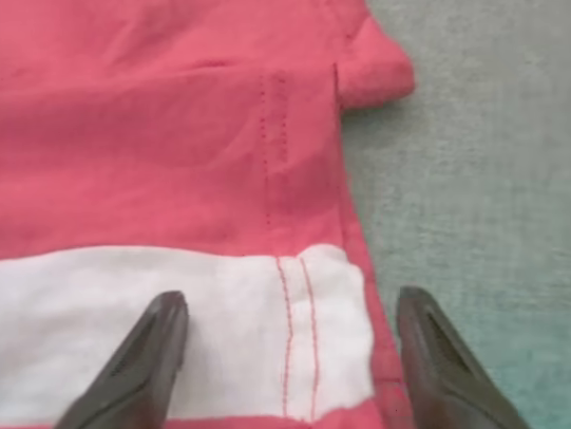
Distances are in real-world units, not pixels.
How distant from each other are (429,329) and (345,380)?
22mm

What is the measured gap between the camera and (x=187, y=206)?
0.13 meters

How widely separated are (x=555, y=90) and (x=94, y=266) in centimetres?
13.6

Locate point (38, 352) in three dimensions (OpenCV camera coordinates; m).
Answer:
(-0.054, 0.030, 0.111)

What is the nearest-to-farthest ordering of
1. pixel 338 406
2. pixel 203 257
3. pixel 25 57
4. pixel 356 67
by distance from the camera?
pixel 338 406, pixel 203 257, pixel 356 67, pixel 25 57

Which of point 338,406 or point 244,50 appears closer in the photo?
point 338,406

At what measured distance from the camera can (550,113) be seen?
0.15m

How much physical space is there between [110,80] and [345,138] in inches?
2.57

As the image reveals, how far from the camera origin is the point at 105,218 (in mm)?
128

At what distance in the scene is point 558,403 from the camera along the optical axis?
0.345 ft

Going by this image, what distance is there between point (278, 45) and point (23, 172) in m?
0.08

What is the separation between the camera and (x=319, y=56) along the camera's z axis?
0.15 m

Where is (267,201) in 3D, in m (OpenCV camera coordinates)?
(-0.004, -0.003, 0.128)

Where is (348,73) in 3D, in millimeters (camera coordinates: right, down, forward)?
(17, -37, 142)

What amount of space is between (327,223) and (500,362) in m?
0.05

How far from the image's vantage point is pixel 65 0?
17.9 cm

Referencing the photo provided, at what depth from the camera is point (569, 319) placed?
0.375ft

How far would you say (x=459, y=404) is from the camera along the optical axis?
0.08m

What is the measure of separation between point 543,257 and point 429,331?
4.9cm

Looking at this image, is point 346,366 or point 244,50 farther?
point 244,50

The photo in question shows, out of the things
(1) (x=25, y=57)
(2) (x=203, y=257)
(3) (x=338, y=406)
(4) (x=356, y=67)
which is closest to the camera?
(3) (x=338, y=406)

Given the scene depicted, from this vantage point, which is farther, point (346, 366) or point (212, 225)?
point (212, 225)

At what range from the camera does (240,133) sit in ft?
0.44
